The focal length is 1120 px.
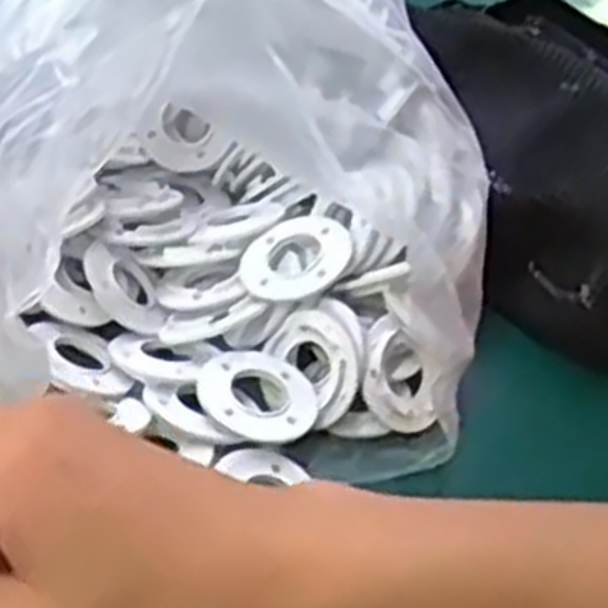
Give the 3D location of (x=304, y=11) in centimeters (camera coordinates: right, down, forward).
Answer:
(0.0, -11.9, 45.7)

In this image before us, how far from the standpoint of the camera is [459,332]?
43.3 cm

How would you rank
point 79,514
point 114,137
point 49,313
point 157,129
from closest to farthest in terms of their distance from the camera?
point 79,514
point 114,137
point 49,313
point 157,129

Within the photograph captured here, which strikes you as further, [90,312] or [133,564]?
[90,312]

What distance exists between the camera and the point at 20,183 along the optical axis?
0.378 m

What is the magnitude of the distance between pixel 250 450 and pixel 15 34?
0.178 meters

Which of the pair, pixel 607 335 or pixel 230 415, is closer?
pixel 230 415

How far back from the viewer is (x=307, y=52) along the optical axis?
0.466m

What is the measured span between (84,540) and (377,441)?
16.9cm

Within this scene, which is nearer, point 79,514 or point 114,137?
point 79,514

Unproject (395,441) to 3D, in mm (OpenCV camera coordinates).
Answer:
(35, 52, 434)

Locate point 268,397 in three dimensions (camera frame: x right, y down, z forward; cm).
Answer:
(-1.4, 3.6, 43.5)

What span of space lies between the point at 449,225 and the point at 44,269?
0.529 ft

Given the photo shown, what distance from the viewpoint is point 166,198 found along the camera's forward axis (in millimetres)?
472

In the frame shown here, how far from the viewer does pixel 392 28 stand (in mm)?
472

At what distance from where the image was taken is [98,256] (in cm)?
43.6

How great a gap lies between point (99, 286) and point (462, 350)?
14.3 cm

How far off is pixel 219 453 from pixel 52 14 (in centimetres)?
17.3

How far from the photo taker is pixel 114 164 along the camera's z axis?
500 millimetres

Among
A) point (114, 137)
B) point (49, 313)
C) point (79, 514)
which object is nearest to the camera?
point (79, 514)

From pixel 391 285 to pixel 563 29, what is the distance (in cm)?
31.7

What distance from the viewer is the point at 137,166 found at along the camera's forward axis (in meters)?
0.491

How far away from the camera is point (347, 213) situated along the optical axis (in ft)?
1.462
